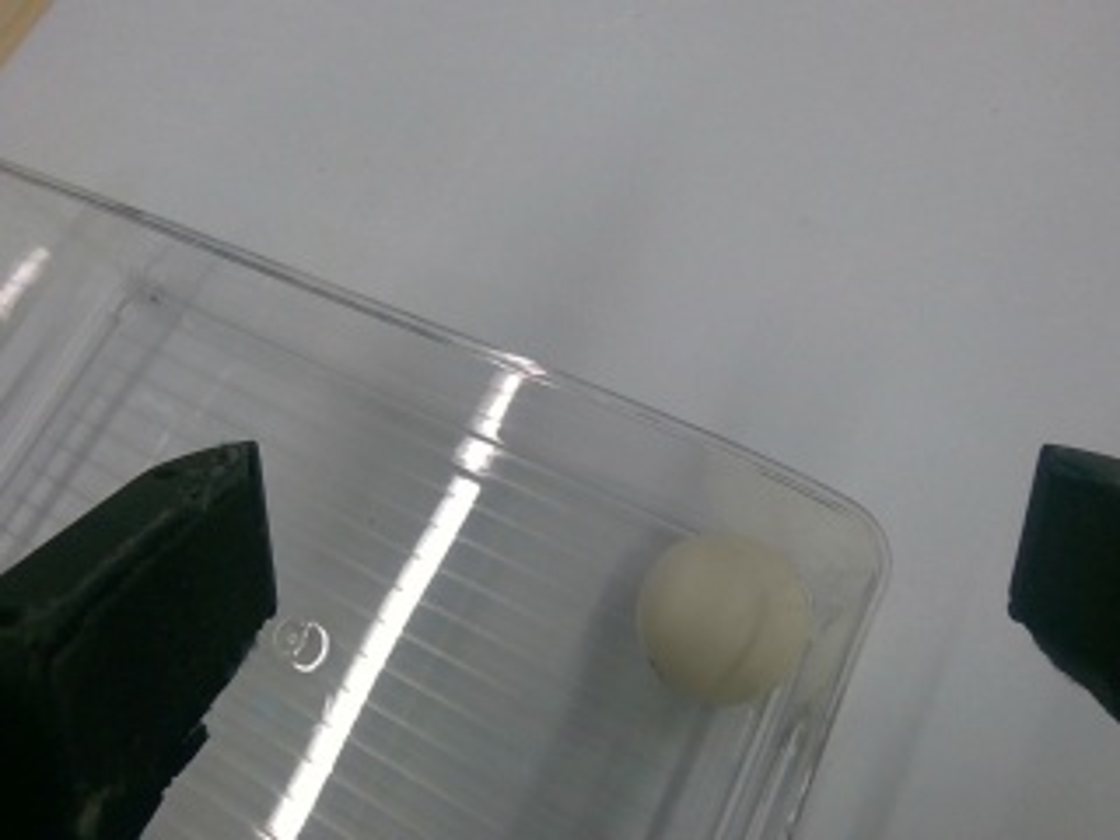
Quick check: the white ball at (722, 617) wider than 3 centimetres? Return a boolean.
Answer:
true
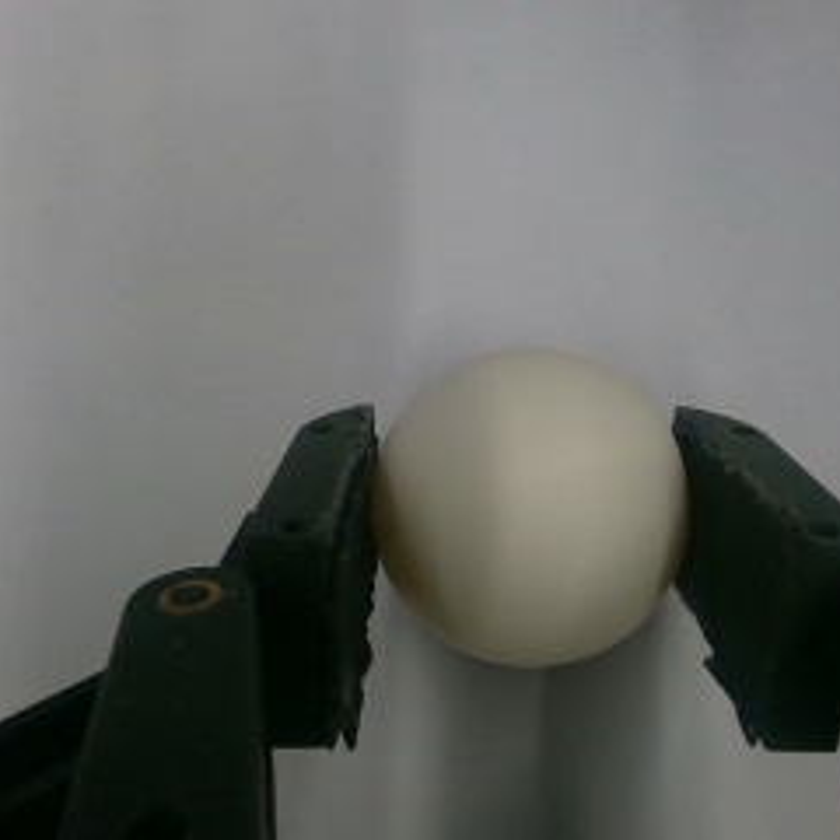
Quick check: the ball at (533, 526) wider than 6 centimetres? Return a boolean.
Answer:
false
